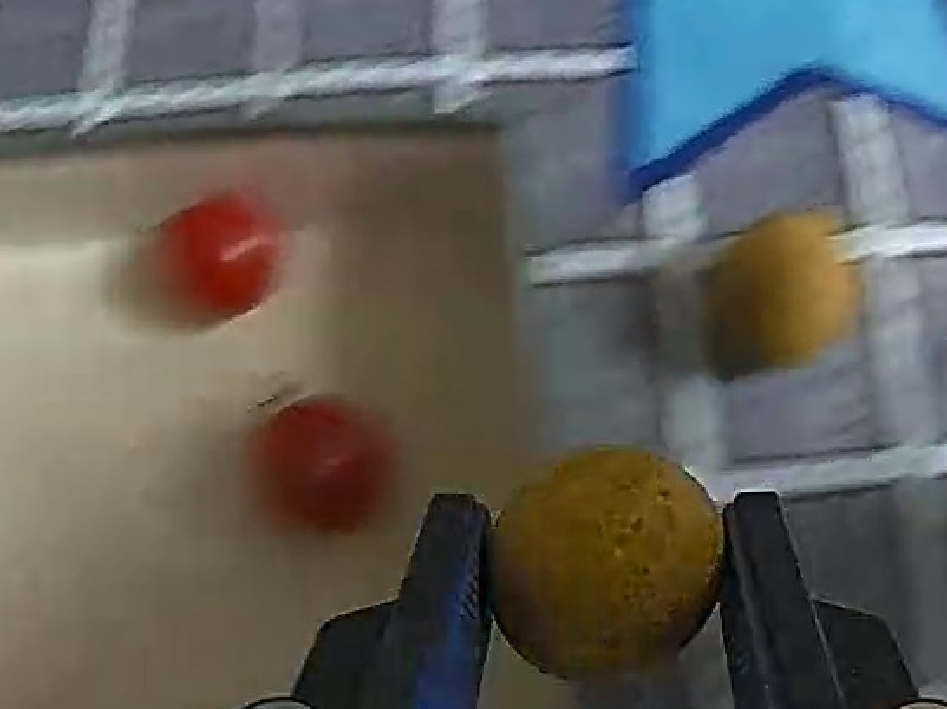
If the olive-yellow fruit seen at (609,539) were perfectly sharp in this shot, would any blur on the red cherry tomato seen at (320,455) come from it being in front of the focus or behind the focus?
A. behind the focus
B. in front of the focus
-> A.
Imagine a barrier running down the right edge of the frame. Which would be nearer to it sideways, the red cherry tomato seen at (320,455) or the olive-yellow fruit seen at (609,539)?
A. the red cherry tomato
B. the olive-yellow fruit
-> B.
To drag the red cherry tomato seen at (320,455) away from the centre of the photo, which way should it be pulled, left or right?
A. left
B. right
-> A.
